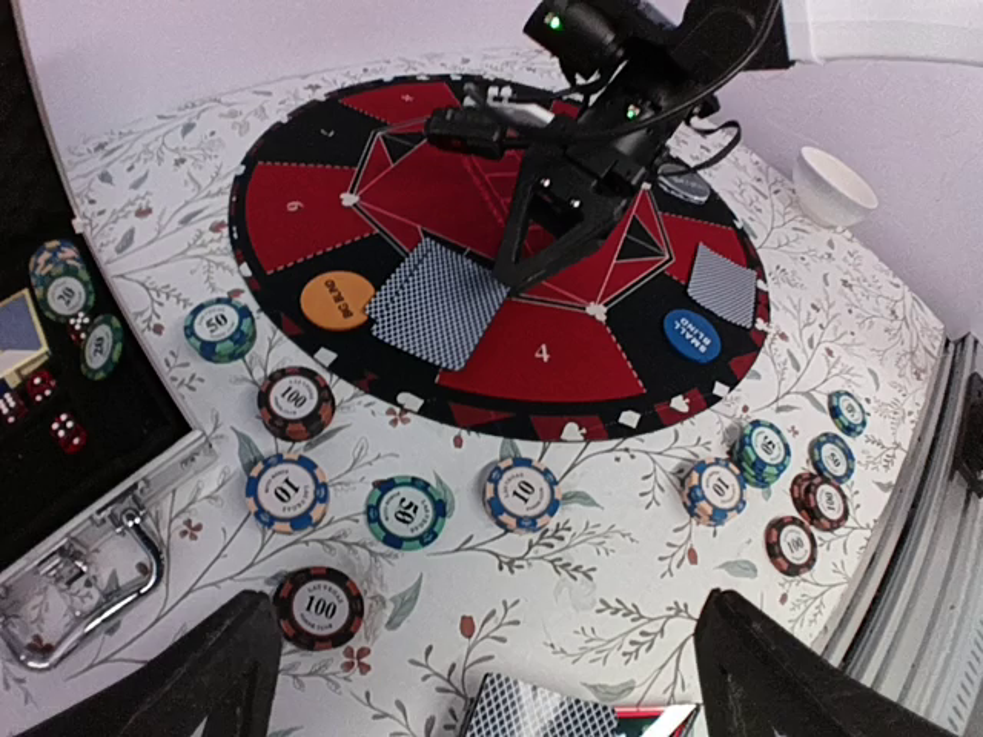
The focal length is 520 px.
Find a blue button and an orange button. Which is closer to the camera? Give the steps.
Blue button: at (691, 333), depth ≈ 36.3 cm
Orange button: at (335, 298), depth ≈ 31.8 cm
Compare the depths: 31.8 < 36.3
Closer: orange button
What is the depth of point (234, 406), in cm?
26.7
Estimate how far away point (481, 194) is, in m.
0.421
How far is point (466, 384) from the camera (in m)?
0.304
